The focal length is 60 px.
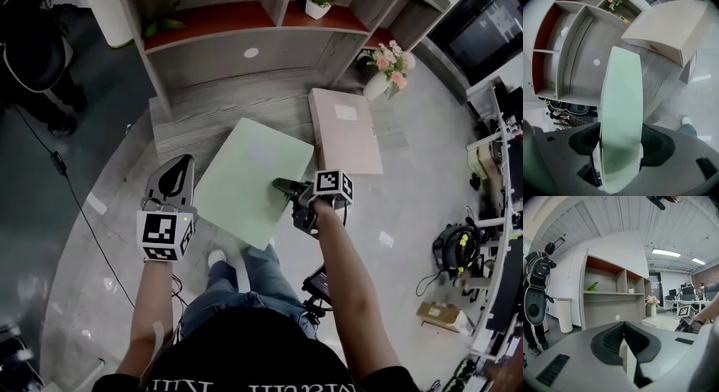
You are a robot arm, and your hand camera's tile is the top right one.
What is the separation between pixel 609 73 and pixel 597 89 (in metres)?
0.497

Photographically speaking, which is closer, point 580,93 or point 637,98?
point 637,98

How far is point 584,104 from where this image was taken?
16.18 inches

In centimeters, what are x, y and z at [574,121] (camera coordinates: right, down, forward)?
(-279.0, 143.3, 284.3)

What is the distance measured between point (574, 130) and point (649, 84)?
0.185 m

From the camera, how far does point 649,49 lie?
0.143m

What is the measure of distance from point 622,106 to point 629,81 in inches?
1.46

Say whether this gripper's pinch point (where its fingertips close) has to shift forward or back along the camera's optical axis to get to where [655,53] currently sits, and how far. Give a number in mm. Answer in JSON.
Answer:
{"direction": "forward", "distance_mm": 30}

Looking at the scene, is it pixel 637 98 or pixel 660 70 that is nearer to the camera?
pixel 637 98

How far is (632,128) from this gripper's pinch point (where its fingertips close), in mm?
47

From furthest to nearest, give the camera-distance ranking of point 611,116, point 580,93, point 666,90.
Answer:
1. point 580,93
2. point 666,90
3. point 611,116

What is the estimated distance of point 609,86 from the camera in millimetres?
70

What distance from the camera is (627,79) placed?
7.8 centimetres

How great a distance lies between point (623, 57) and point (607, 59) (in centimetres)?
40.6

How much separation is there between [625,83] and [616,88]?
1.3 cm

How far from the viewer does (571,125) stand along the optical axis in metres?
2.946

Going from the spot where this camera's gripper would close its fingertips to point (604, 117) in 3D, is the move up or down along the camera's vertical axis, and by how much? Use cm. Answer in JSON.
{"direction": "up", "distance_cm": 2.7}

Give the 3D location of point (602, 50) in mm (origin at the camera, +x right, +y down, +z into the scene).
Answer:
(-138, -345, 342)

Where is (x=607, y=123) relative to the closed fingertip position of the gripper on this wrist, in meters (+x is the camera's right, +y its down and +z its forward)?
(-0.008, -0.019, -0.047)

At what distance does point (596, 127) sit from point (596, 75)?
1.536 ft

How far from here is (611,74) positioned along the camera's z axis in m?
0.073

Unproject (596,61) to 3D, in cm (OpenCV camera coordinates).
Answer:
(-18.5, -27.9, 37.2)

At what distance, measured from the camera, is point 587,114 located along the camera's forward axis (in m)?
1.135

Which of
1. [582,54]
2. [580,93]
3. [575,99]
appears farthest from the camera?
[580,93]

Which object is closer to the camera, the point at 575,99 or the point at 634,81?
the point at 634,81

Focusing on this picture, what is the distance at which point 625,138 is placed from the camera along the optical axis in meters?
0.064

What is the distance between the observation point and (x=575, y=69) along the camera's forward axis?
1.099ft
